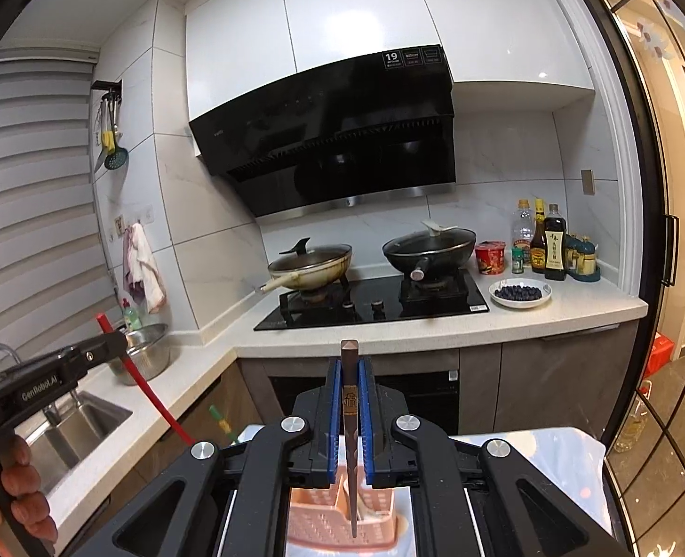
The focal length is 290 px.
| measured depth of pixel column 526, row 155 | 38.9 inches |
| measured depth of pixel column 505, row 356 | 26.6 inches |
| measured depth of pixel column 152, row 277 | 33.4 inches |
| measured depth of pixel column 435, row 254 | 32.0 inches |
